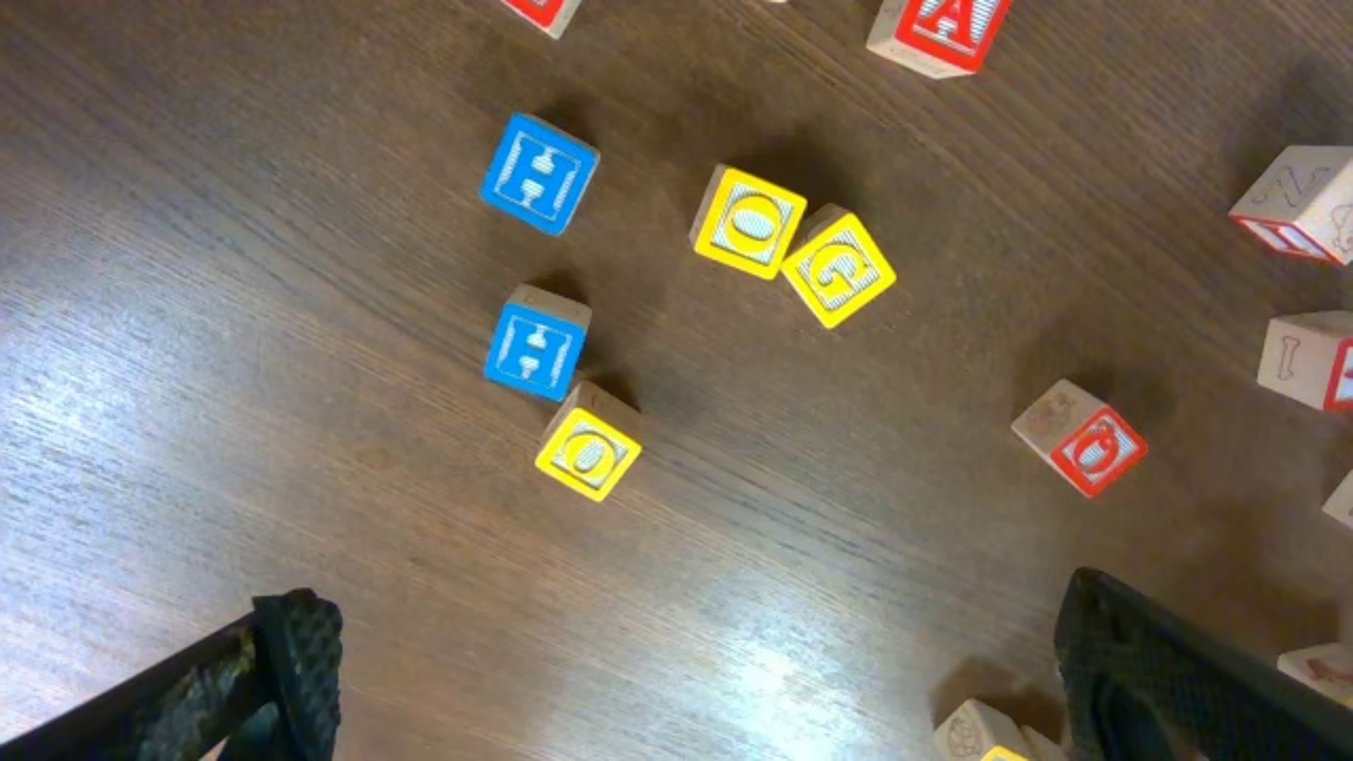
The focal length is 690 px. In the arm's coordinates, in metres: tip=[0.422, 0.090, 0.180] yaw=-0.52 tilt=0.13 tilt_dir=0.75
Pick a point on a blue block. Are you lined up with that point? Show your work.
Blue block: at (538, 339)
Going straight down, the gripper lands at: (658, 312)
Error right in the image ≈ -0.043 m
Error up in the image ≈ -0.003 m
Image right, in the arm's axes = (cos(yaw), sin(yaw)) = (cos(-0.52), sin(-0.52)) = (0.868, -0.497)
Image up, in the arm's axes = (-sin(yaw), cos(yaw)) = (0.497, 0.868)
Move = error right · image right + error up · image up = -0.043 · (0.868, -0.497) + (-0.003) · (0.497, 0.868) = (-0.039, 0.019) m
Target = tip + move = (0.422, 0.090) + (-0.039, 0.019) = (0.383, 0.109) m
Length of the move = √((-0.039)² + 0.019²) = 0.043 m
Lined up (within 0.02 m)? 0.043 ≥ 0.02, so no
